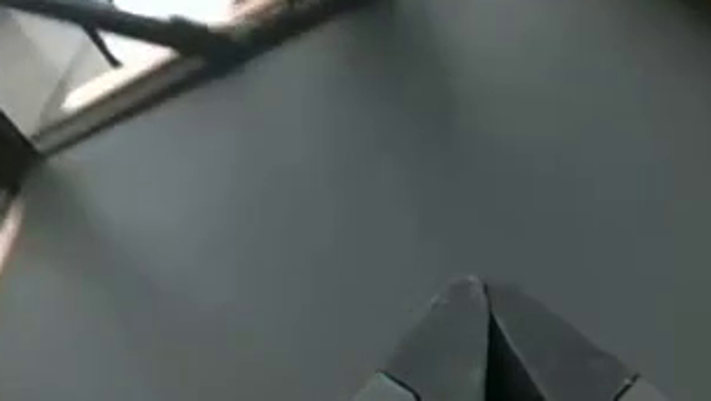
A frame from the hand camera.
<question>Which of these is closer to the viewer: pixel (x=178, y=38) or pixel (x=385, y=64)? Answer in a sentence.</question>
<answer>In this photo, of pixel (x=178, y=38) and pixel (x=385, y=64), the one closer to the camera is pixel (x=385, y=64).</answer>
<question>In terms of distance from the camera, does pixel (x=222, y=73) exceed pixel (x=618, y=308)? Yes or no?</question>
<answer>Yes.</answer>
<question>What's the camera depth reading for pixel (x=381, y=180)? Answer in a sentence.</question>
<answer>The distance between the lens and pixel (x=381, y=180) is 0.421 m.</answer>
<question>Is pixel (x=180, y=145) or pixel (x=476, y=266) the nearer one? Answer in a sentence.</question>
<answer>Pixel (x=180, y=145) and pixel (x=476, y=266) differ in depth, and the closer of them is pixel (x=476, y=266).</answer>
